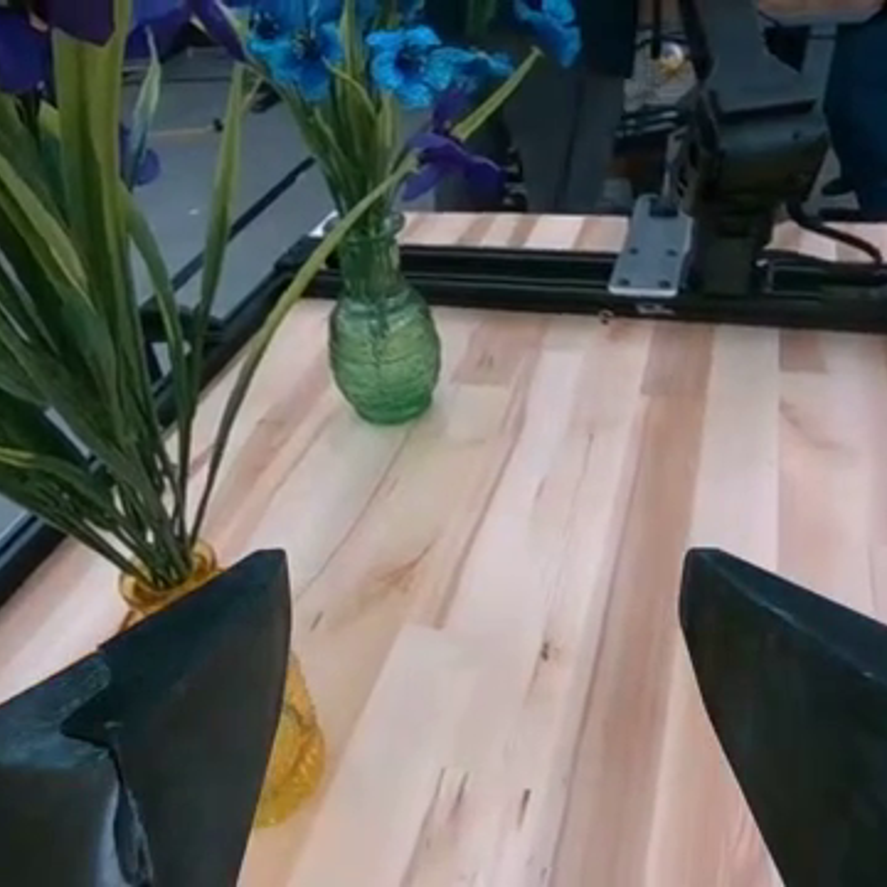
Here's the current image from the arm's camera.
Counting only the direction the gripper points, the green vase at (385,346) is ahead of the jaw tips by 15.9 inches.
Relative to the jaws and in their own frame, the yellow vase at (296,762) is 2.3 inches left, 7.1 inches down and 6.7 inches forward.
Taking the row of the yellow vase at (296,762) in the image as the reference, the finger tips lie above it.
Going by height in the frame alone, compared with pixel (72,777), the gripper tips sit higher.
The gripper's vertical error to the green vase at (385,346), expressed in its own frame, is 2.2 inches down.
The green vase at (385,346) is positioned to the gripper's left.
